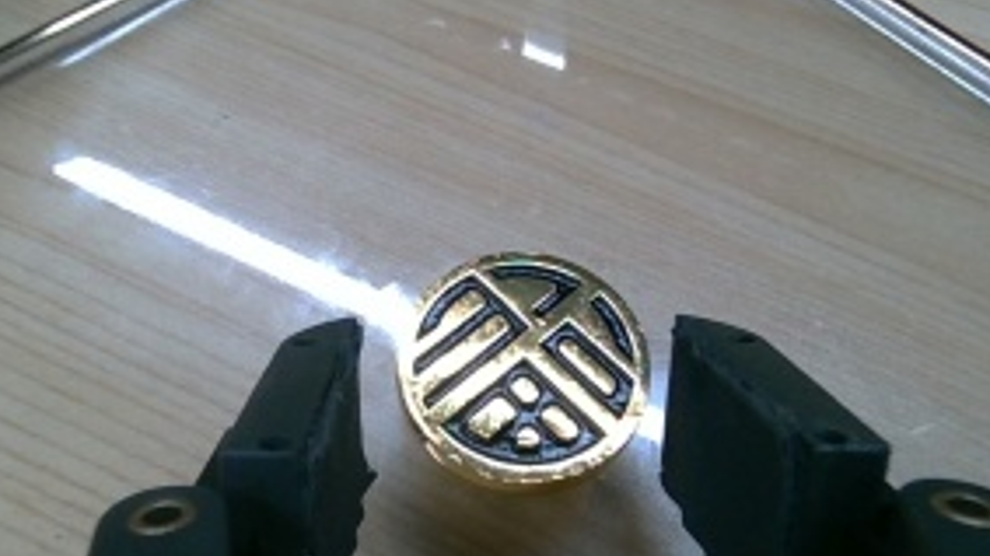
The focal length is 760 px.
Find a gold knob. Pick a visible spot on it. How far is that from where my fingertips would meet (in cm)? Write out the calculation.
Where the fingertips would meet: pixel (510, 365), depth ≈ 11.2 cm
Gold knob: pixel (522, 368), depth ≈ 9.2 cm
Ahead = object depth - fingertip depth = 9.2 - 11.2 = -2.0 cm
Right of the fingertips ≈ 0.0 cm
Down from the fingertips ≈ -0.1 cm
Straight-line distance = √(ahead² + right² + down²) = √((-2.0)² + 0.0² + (-0.1)²) = 2.0 cm
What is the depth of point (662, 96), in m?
0.157
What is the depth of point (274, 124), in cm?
15.3
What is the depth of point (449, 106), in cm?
15.5
